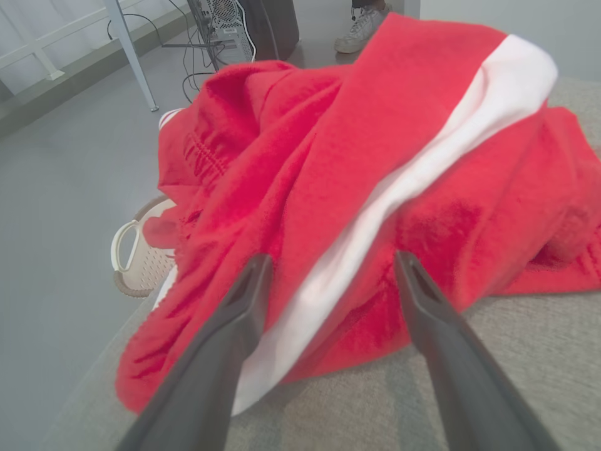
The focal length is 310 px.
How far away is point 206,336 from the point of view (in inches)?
2.88

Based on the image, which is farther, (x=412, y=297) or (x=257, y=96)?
(x=257, y=96)

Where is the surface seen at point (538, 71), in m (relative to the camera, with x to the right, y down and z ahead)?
(0.088, -0.058, 0.105)

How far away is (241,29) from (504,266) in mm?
1204

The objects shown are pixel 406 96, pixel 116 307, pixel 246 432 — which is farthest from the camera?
pixel 116 307

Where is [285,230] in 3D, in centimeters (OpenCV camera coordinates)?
(-0.5, 0.2, 10.1)

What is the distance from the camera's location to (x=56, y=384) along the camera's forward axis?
0.666m

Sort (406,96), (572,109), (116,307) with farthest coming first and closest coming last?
1. (116,307)
2. (572,109)
3. (406,96)

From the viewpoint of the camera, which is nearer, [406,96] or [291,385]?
[406,96]

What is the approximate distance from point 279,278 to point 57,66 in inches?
85.83

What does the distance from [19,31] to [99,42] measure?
378 millimetres

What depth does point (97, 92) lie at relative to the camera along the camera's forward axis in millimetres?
1750

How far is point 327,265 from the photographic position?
9.6 centimetres

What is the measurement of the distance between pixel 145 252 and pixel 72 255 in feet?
1.679

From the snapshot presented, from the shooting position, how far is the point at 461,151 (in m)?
0.093

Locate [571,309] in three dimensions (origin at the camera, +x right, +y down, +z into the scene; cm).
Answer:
(10.9, 3.4, 10.8)

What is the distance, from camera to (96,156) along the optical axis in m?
1.277

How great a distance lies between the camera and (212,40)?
1.124 metres

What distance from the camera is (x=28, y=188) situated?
1.258 m

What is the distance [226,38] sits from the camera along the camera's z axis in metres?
1.097

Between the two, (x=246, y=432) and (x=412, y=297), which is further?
(x=246, y=432)

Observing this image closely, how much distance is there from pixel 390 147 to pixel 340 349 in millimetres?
74

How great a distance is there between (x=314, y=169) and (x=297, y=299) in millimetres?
42
